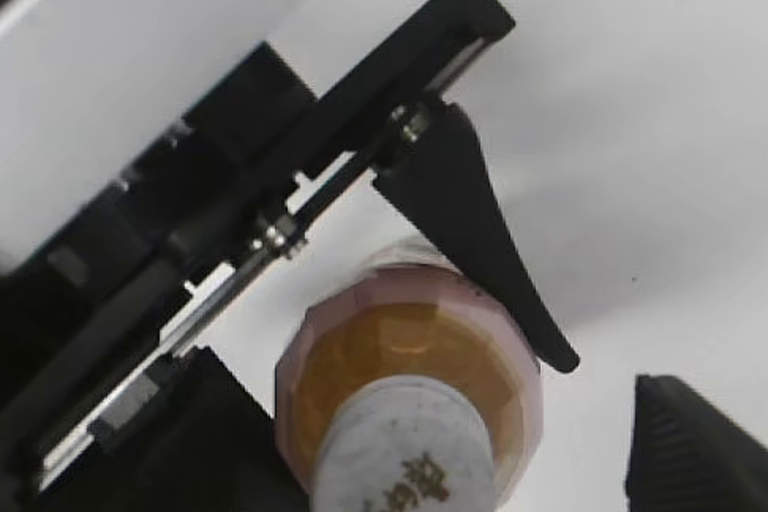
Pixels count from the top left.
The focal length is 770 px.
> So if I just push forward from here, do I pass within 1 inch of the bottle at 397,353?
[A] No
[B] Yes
B
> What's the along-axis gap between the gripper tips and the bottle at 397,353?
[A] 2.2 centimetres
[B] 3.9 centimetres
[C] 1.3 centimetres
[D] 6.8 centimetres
B
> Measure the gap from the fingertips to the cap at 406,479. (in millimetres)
8 millimetres
